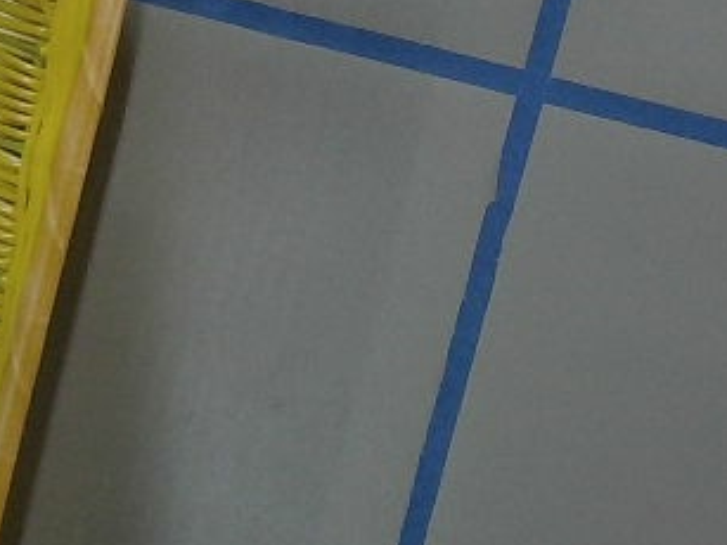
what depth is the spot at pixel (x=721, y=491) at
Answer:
About 43.0 cm from the camera.
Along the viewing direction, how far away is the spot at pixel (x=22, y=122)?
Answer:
Approximately 38.0 cm.
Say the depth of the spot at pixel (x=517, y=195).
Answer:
Roughly 40.8 cm.
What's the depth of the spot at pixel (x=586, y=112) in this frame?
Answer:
40.6 cm or so.
